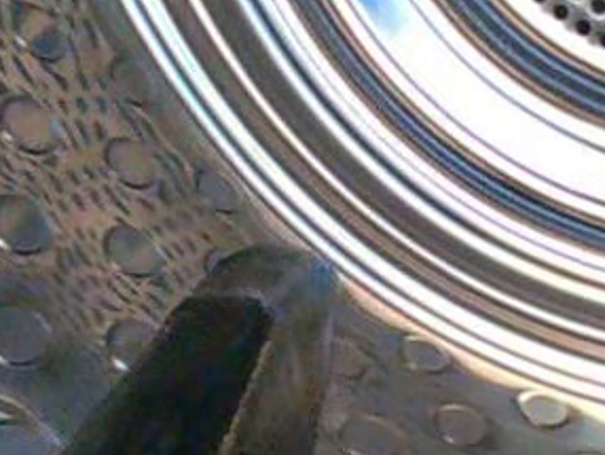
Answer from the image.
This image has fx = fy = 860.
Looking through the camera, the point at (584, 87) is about 41.7 centimeters away.
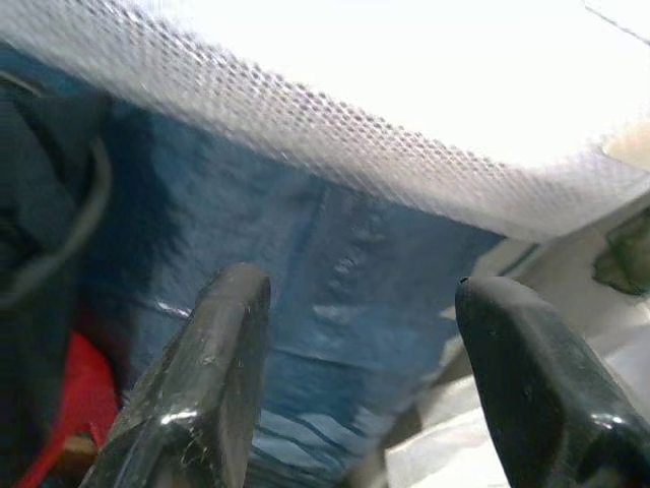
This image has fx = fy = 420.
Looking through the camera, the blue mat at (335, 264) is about 38.3 centimeters away.
